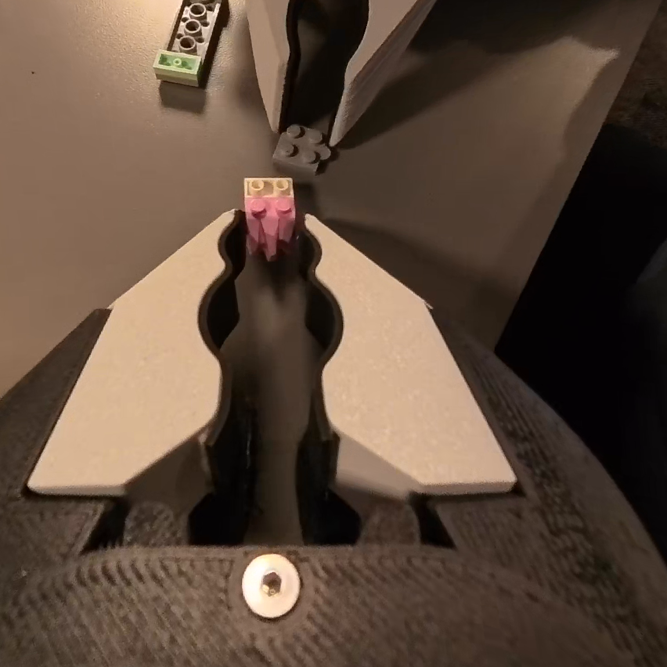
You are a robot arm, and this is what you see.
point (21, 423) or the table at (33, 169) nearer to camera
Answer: point (21, 423)
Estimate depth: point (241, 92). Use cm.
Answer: 16.0 centimetres
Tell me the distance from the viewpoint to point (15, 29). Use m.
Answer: 0.149 metres
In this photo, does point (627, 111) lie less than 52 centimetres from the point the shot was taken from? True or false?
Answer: false
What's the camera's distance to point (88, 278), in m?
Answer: 0.141 metres
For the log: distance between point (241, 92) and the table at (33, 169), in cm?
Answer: 7.8 centimetres
